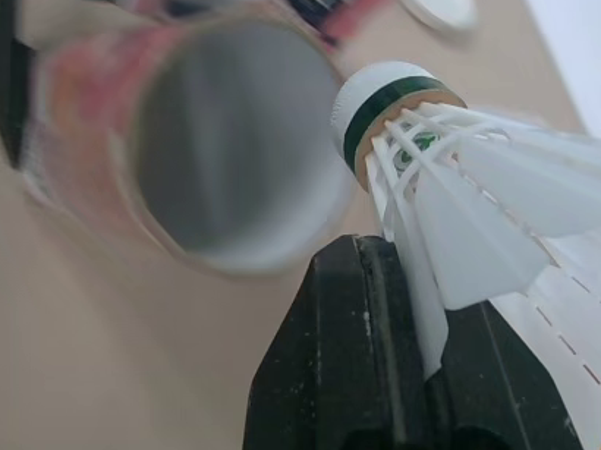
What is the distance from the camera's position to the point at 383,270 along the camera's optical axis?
0.248ft

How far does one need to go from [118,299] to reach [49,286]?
0.028 metres

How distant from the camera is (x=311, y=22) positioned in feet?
1.077

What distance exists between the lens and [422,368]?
0.209ft

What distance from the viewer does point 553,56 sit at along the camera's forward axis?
2.129 ft

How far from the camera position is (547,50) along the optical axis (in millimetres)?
653

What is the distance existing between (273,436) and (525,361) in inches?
1.13

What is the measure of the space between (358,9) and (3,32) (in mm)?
189

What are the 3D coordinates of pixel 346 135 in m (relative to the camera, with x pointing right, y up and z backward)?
(0.009, 0.017, -0.105)

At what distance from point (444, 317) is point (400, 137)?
0.038m

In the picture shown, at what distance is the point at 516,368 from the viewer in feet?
0.206

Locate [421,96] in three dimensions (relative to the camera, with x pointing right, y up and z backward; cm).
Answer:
(2.2, 2.3, -10.0)

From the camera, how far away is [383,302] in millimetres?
70

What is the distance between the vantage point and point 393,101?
100 millimetres

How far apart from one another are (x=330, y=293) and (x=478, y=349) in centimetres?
1.8

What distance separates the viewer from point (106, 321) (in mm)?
245

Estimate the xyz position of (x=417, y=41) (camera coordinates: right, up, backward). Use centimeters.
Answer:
(10.0, 15.7, -47.9)

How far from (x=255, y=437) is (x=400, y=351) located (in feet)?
0.059
